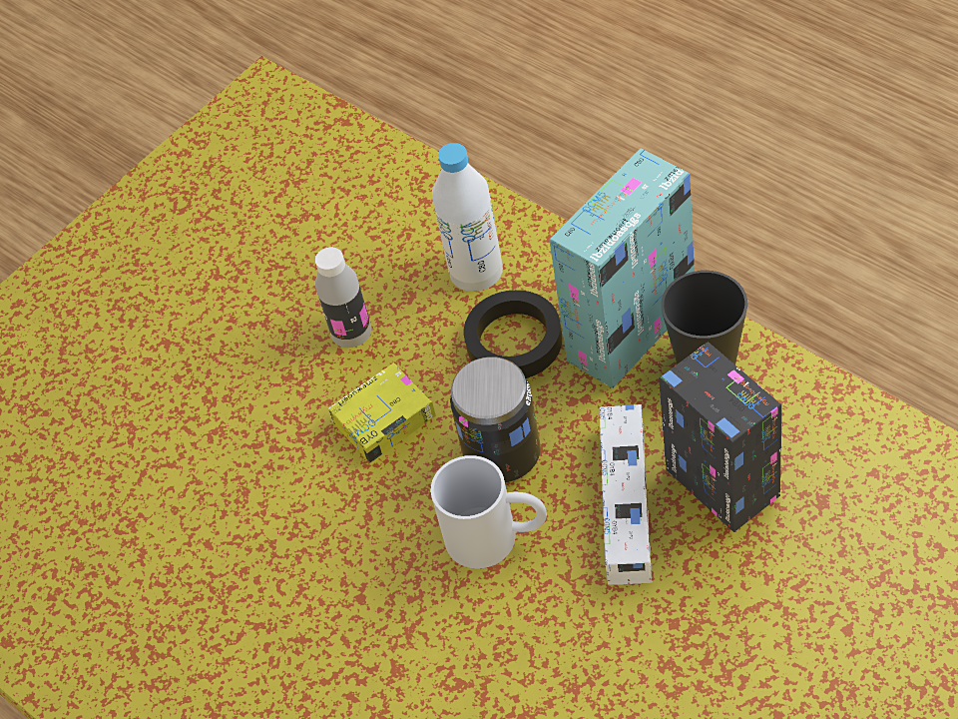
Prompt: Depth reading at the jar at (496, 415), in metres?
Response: 1.73

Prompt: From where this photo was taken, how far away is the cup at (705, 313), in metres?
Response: 1.87

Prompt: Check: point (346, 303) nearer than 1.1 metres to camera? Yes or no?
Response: no

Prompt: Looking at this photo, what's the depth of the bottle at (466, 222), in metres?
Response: 1.89

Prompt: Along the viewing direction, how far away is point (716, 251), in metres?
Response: 2.87

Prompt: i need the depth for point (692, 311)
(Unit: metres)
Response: 1.86

